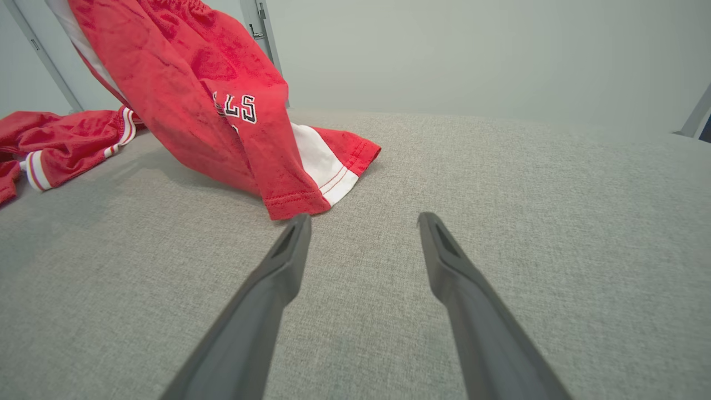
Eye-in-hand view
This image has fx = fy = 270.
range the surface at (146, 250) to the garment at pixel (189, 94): 12.1 cm
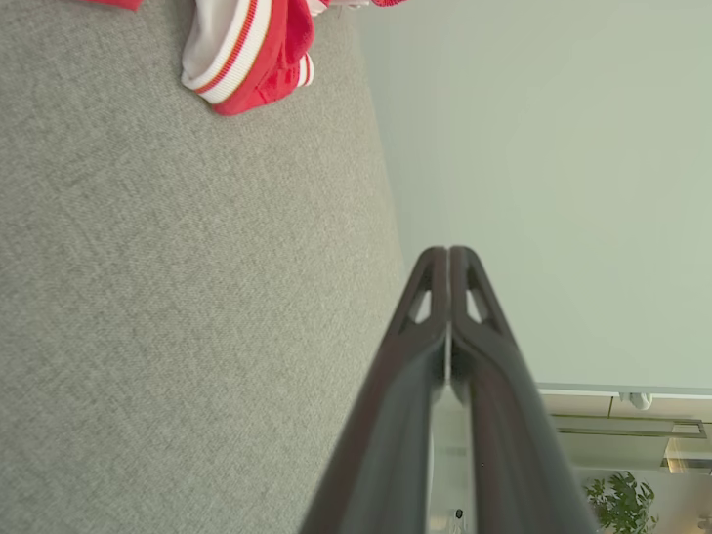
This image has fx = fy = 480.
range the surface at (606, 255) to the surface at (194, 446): 80.6 cm
